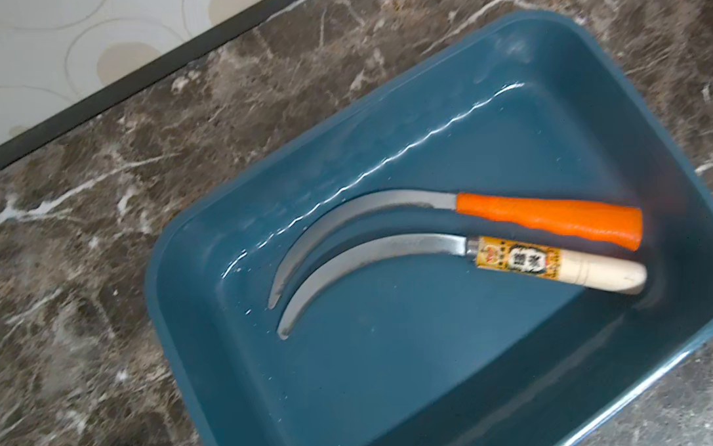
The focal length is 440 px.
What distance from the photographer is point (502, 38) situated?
0.32m

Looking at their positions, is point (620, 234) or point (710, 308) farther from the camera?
point (620, 234)

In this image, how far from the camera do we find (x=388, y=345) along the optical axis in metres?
0.34

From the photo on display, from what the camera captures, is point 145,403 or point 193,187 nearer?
point 145,403

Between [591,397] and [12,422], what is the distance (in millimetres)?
426

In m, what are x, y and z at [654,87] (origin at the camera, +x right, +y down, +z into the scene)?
(0.262, -0.112, 0.351)

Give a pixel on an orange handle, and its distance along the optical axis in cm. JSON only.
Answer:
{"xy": [548, 217], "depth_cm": 32.4}

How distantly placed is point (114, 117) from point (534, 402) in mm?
414

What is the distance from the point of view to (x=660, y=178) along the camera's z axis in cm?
28.7

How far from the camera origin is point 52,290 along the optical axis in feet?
1.31

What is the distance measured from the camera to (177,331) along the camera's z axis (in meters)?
0.30

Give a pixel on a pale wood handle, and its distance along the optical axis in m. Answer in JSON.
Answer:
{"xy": [568, 269], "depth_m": 0.306}

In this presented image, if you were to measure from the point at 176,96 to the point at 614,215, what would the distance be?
0.38m

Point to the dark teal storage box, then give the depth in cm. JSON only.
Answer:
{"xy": [418, 419], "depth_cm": 32.3}

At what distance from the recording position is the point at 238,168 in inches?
15.71

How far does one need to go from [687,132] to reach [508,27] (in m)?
0.18

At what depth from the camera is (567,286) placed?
1.061ft

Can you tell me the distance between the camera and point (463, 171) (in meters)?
0.35

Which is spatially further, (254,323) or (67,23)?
(67,23)

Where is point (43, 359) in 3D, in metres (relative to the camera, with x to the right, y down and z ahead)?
(-0.238, 0.100, 0.387)
